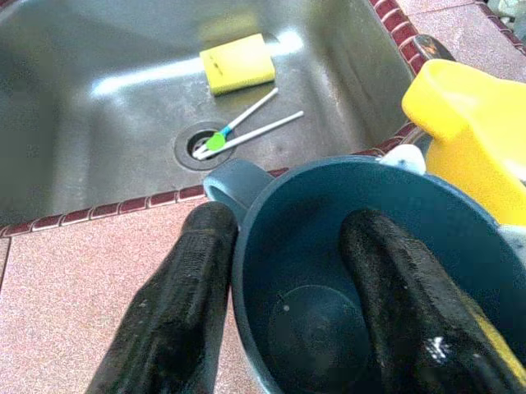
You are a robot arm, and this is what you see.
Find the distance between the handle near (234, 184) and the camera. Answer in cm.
12.0 centimeters

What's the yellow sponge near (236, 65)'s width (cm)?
9.5 centimeters

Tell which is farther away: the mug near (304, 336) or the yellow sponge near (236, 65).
the yellow sponge

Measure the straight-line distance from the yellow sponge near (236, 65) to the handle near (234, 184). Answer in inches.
15.5 inches

